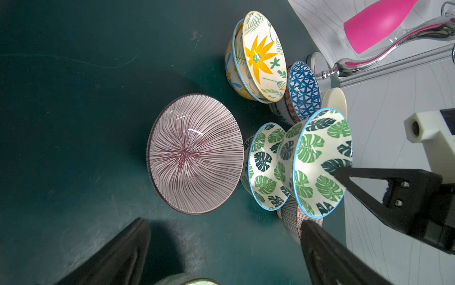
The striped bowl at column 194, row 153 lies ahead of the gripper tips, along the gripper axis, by 110 mm.
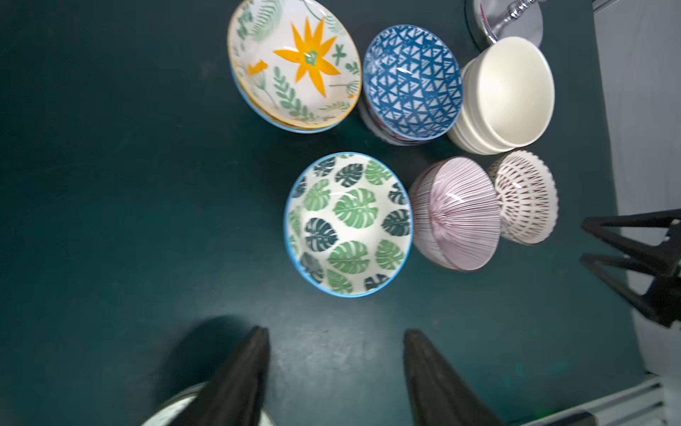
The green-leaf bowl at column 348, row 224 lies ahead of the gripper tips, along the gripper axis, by 164 mm.
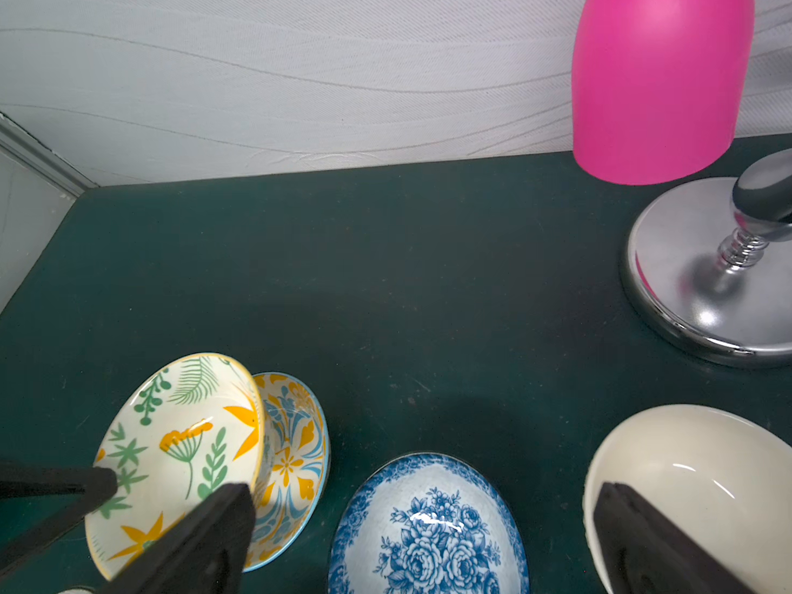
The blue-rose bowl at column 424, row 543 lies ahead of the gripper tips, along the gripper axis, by 80 mm.
